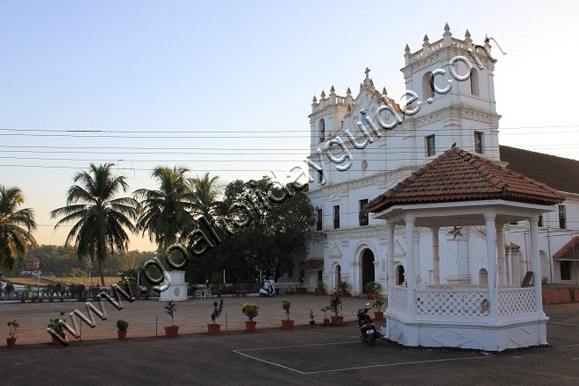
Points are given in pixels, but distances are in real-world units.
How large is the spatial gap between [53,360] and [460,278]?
2205 cm

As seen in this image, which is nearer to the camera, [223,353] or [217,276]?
[223,353]

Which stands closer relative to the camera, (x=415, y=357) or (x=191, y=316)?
(x=415, y=357)

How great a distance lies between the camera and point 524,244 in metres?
30.9

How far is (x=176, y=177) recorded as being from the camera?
34469mm

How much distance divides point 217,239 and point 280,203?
5.99 metres

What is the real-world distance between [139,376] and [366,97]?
99.2 ft

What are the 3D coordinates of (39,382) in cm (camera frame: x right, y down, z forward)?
(-467, 353, 900)

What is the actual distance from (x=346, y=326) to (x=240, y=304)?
37.7 ft

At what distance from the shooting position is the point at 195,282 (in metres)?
40.9

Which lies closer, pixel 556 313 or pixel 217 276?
pixel 556 313

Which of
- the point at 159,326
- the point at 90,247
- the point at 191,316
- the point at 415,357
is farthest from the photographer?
the point at 90,247

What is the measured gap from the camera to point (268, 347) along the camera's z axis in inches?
507

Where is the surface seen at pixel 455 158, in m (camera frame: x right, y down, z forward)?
(5.02, -1.05, 14.55)

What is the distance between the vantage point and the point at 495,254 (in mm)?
12406

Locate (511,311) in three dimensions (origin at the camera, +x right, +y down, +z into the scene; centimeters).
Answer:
(568, 305, 1236)

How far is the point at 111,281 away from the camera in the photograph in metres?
62.2

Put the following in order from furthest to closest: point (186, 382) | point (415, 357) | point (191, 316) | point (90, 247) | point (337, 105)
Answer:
point (337, 105)
point (90, 247)
point (191, 316)
point (415, 357)
point (186, 382)

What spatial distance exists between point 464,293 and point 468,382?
13.1 ft

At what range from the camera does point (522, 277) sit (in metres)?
31.1

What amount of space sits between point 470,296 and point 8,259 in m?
28.4

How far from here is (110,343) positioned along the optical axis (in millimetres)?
13883

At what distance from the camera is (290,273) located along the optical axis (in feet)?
143
